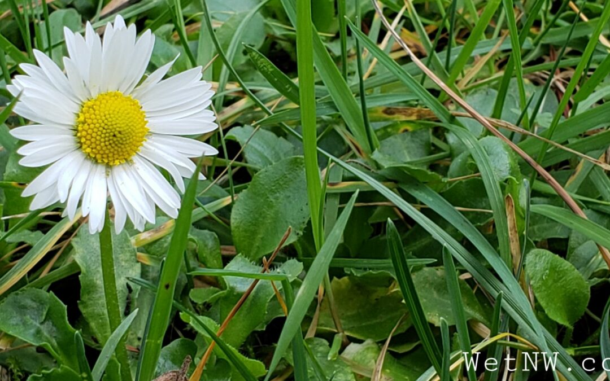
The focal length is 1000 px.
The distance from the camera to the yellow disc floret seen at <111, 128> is 114 millimeters.
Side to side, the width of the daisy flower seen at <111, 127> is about 25 millimeters.
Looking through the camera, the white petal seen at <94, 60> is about 113 millimeters away.
